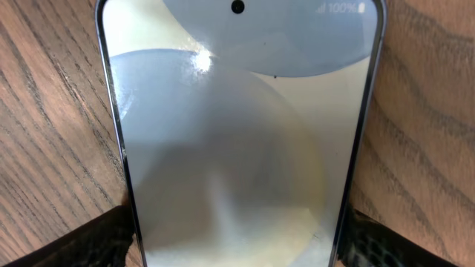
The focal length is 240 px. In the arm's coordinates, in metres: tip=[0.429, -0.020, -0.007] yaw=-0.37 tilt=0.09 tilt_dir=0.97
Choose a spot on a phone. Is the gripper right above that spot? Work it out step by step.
Phone: pixel (240, 75)
Spot straight below the gripper: (235, 219)
Gap right in the picture ≈ 0.001 m
Gap up in the picture ≈ 0.056 m
Picture right, in the arm's axes = (cos(yaw), sin(yaw)) = (cos(-0.37), sin(-0.37)) = (0.932, -0.362)
Picture up, in the arm's axes = (-sin(yaw), cos(yaw)) = (0.362, 0.932)
Move = gap right × picture right + gap up × picture up = 0.001 × (0.932, -0.362) + 0.056 × (0.362, 0.932) = (0.021, 0.052) m
New position = tip + move = (0.429, -0.020) + (0.021, 0.052) = (0.450, 0.032) m
Length of the move = √(0.021² + 0.052²) = 0.056 m
Lined up (within 0.02 m)? 0.056 ≥ 0.02, so no
